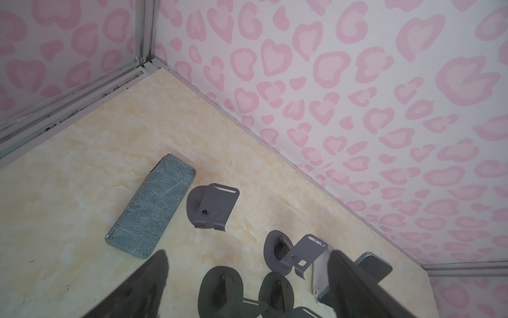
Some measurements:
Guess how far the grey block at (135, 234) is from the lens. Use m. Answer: 0.263 m
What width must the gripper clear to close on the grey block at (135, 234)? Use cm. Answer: 6.7 cm
